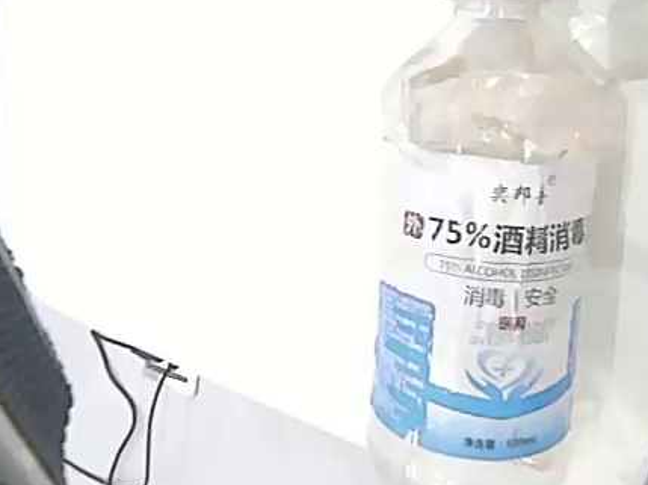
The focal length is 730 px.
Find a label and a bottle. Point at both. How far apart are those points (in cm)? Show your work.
Label: at (485, 244), depth ≈ 20.1 cm
Bottle: at (499, 127), depth ≈ 19.6 cm
Gap in the image plane ≈ 3.2 cm
Depth gap = 20.1 − 19.6 = 0.5 cm
Distance = √(gap in the image plane² + depth gap²) = √(3.2² + 0.5²) = 3.2 cm
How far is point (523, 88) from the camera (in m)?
0.20
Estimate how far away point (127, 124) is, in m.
0.32
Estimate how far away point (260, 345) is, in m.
0.32
